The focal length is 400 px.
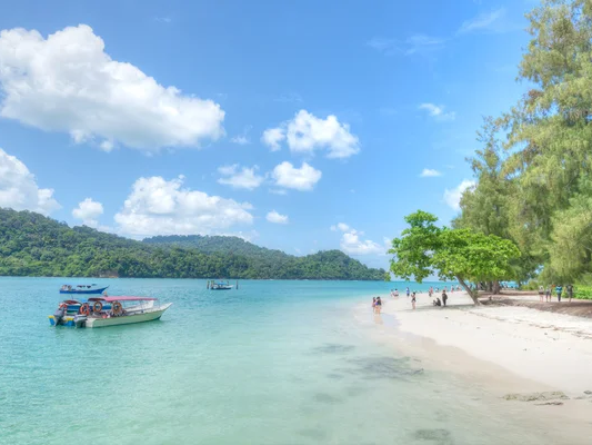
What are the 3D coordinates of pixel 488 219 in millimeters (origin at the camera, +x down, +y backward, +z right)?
(-299, -43540, 21447)

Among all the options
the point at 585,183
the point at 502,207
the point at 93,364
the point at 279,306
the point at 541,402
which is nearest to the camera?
the point at 541,402

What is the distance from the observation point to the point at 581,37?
24.9 meters

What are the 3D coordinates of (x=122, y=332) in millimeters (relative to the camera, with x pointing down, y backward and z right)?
(8024, -29476, -12673)

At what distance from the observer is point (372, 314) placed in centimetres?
3921

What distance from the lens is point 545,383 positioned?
1161 cm

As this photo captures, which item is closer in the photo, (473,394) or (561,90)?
(473,394)

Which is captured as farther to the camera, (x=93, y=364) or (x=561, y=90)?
(x=561, y=90)

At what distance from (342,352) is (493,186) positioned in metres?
32.7

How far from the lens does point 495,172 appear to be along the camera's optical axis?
44.2 m

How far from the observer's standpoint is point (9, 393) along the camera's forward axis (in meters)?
14.1

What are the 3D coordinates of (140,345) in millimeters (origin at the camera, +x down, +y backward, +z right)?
(7243, -23686, -9151)

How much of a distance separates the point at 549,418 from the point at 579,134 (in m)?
20.2

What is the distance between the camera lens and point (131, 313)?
34.4 meters

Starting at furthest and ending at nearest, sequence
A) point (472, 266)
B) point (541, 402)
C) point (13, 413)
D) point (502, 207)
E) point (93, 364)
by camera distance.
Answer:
point (502, 207)
point (472, 266)
point (93, 364)
point (13, 413)
point (541, 402)

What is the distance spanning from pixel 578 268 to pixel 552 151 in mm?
7334

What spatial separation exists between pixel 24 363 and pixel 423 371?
60.0 ft

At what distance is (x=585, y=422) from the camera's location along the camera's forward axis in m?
8.48

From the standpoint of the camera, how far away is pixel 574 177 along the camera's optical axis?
939 inches

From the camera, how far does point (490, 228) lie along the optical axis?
43808 millimetres

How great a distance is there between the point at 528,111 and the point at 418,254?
14.0 metres

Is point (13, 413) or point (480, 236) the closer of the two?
point (13, 413)

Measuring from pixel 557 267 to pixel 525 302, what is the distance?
42.7 feet
